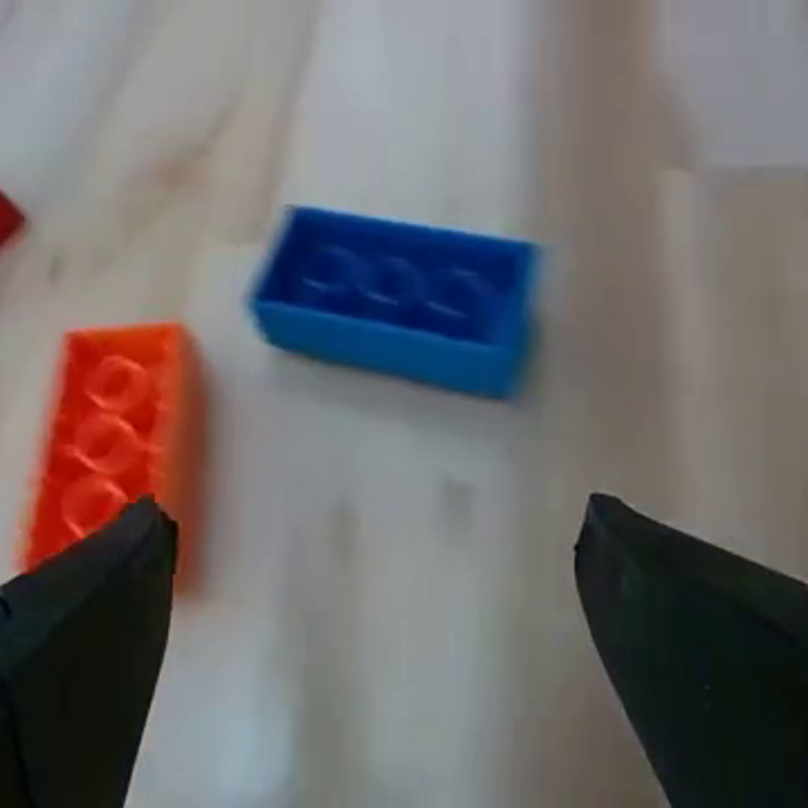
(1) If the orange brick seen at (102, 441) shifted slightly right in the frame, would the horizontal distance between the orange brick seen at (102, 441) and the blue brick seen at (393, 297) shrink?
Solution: yes
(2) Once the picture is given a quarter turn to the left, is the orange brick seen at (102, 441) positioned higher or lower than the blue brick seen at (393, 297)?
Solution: lower
